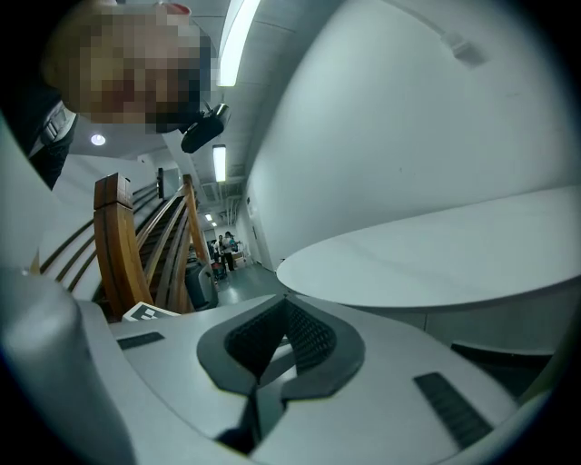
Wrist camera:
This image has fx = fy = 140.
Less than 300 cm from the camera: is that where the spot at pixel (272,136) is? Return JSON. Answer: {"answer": true}
